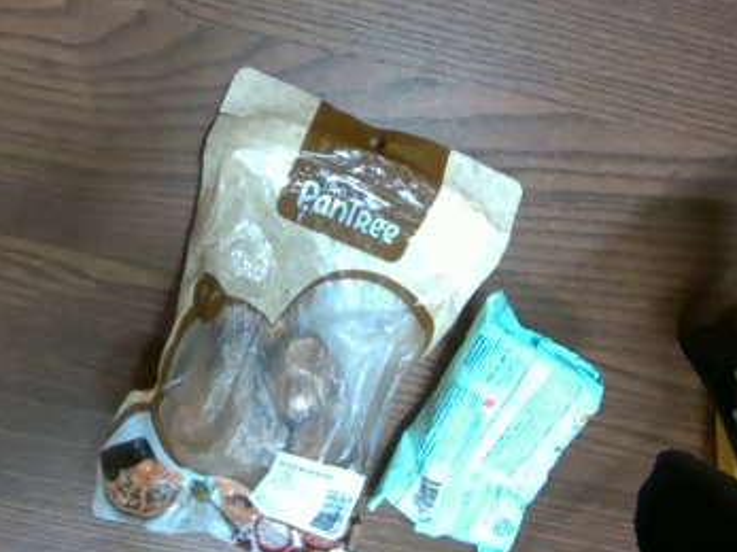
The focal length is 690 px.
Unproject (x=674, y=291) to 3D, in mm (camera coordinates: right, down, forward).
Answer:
(162, 8, 398)

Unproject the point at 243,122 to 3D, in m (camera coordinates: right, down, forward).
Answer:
(-0.061, -0.074, 0.324)

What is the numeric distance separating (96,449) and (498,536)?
212 mm

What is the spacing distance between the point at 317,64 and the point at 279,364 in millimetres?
149

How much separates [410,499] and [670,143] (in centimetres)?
23.1

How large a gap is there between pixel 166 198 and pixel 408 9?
15.4 cm

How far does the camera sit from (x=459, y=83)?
1.172 ft

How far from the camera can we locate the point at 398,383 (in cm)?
35.8

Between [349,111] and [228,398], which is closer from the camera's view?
[228,398]

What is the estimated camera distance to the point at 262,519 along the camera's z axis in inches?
13.28

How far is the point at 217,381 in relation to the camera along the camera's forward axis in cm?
31.2

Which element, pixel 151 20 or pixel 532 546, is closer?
pixel 151 20

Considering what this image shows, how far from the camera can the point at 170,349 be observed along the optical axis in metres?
0.32

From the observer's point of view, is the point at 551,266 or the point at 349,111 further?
the point at 551,266

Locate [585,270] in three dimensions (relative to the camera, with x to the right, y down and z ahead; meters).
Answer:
(0.113, -0.003, 0.385)

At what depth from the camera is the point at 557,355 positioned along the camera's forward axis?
35.2 cm

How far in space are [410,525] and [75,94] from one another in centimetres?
28.5

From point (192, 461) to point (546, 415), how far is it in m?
0.17

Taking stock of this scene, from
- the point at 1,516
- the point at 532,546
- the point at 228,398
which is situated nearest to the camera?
the point at 228,398

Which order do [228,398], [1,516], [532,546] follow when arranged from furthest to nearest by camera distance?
[532,546], [1,516], [228,398]

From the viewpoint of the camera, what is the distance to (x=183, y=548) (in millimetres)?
359

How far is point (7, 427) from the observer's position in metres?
0.33

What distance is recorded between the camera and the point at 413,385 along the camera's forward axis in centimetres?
36.9
